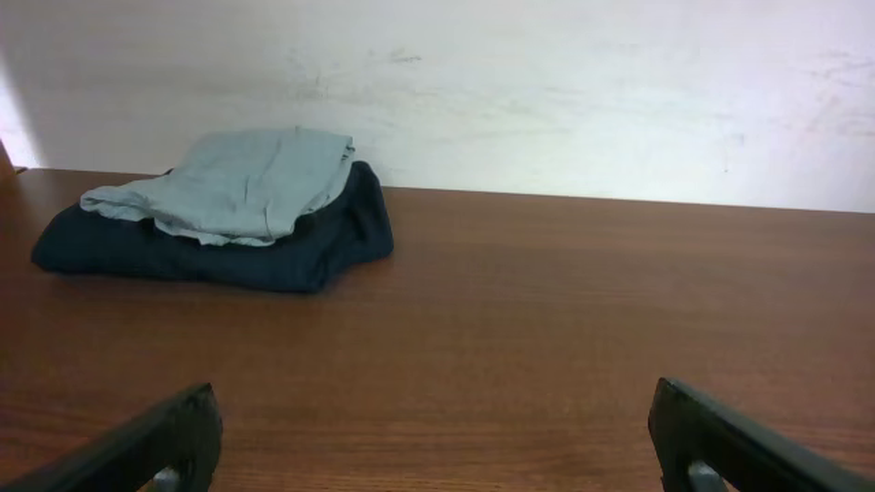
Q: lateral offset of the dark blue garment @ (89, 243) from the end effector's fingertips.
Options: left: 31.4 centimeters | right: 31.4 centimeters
left: 31.4 centimeters
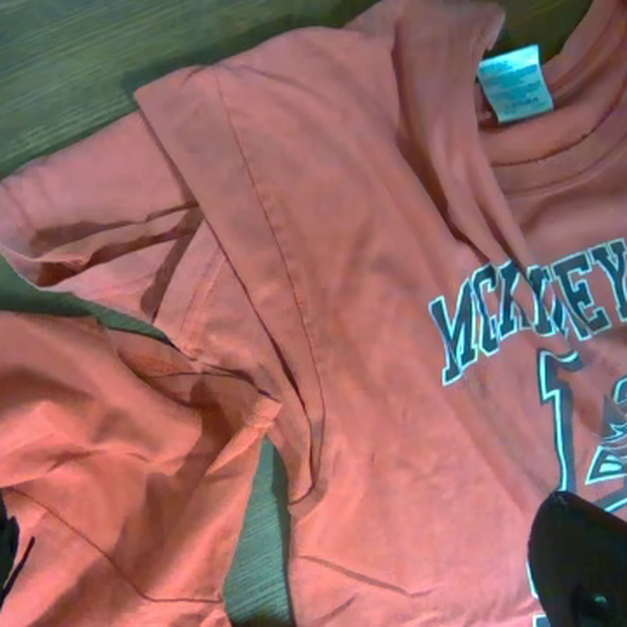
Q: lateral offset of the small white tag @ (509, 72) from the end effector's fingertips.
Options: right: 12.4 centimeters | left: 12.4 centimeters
right: 12.4 centimeters
